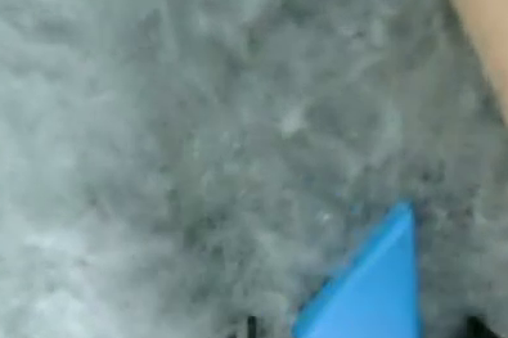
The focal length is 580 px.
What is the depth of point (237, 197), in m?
0.111
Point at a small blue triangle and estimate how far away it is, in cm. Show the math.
Location: (373, 319)
Opposite edges: (298, 316), (420, 310)
Apparent span = sqrt((420 - 298)**2 + (316 - 310)**2) = 122 px
True span ~ 2.5 cm
Distance from the camera = focal length * true span / apparent span = 580 * 2.5 / 122 = 11.9 cm
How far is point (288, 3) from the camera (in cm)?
9.9
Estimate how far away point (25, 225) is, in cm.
11.4
